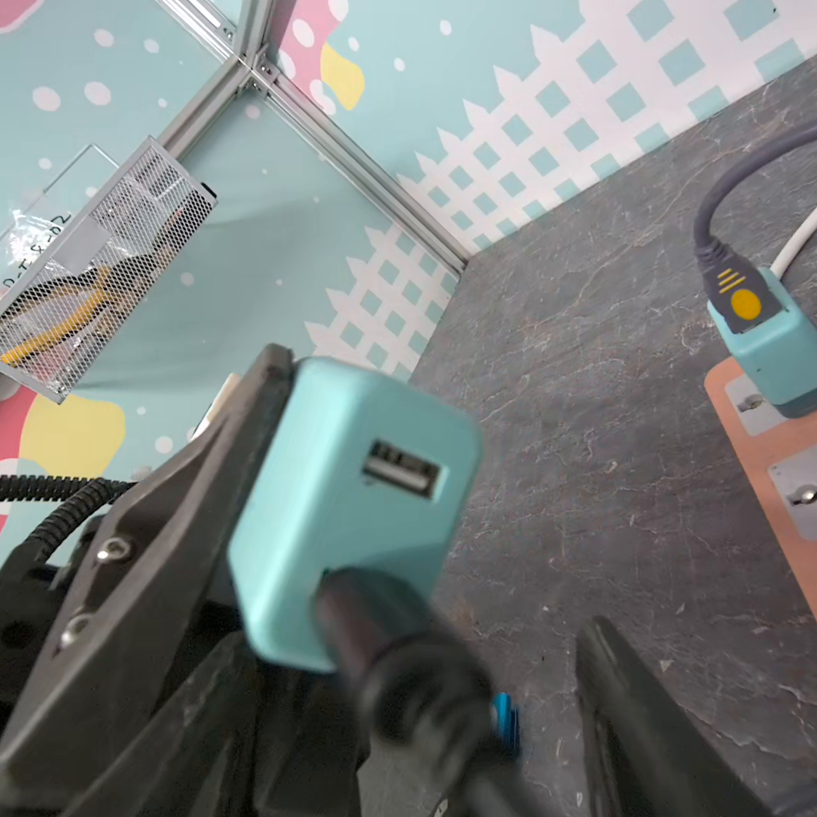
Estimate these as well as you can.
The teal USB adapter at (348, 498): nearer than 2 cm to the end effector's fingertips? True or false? False
